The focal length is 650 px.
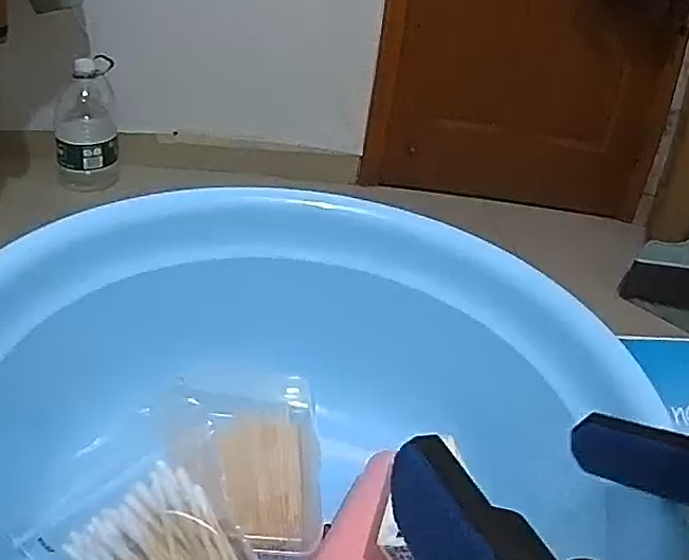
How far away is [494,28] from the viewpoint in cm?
153.2

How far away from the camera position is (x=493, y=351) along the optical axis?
26.7 centimetres

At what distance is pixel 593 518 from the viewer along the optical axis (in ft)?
0.659

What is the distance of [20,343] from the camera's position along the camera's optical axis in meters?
0.210

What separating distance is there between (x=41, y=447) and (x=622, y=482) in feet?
0.649

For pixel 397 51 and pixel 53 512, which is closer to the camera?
pixel 53 512

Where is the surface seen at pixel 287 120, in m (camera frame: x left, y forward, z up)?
(0.137, 1.631, 0.407)

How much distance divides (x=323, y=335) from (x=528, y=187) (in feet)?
5.359

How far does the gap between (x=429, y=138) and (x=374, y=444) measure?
4.863ft

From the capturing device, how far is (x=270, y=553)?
0.694ft

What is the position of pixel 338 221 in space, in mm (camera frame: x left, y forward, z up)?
(3, 286, 25)

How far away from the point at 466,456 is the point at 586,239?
1618mm

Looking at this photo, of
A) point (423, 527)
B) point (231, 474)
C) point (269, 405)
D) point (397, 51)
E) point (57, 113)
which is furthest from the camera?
point (397, 51)

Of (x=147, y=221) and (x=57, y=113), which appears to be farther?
(x=57, y=113)

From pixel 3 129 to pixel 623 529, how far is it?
1.733 meters

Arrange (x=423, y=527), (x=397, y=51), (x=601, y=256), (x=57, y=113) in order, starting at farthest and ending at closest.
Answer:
(x=601, y=256)
(x=397, y=51)
(x=57, y=113)
(x=423, y=527)

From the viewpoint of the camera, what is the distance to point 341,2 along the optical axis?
1469 mm

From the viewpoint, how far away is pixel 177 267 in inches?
10.53

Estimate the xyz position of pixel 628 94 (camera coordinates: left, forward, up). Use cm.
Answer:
(-82.9, 166.2, 48.9)

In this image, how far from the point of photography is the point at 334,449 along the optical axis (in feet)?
0.934

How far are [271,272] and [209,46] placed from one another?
4.462 feet

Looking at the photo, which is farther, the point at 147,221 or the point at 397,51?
the point at 397,51

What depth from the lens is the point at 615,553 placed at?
180mm
